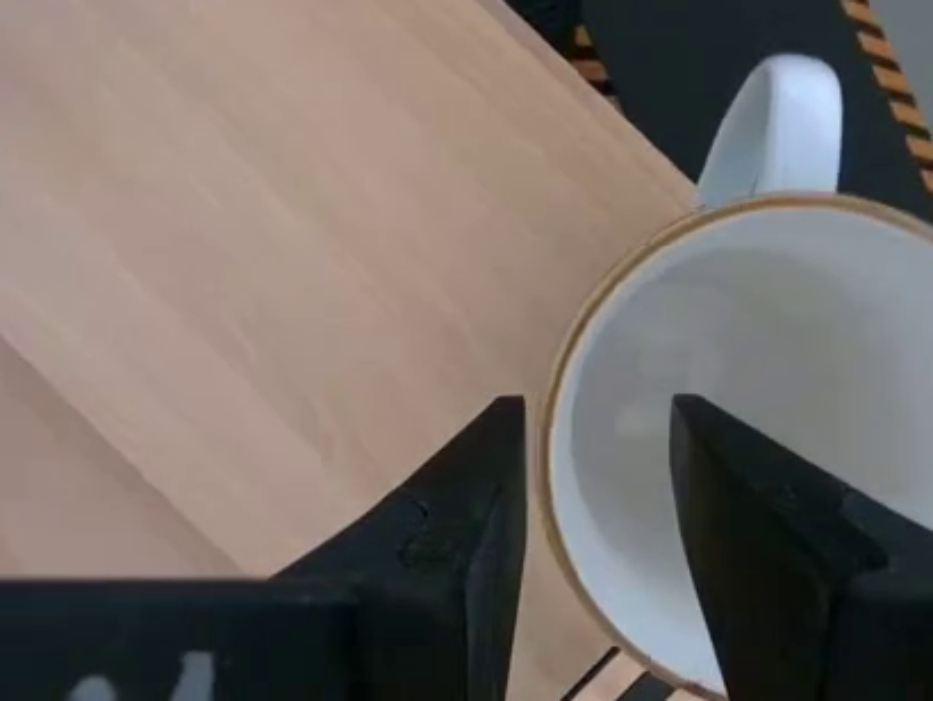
1. Is the white mug's pixel x-coordinate less than half the image width?
no
2. Sweeping your eyes across from the right edge, would the handle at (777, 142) be seen after or before the midpoint?
before
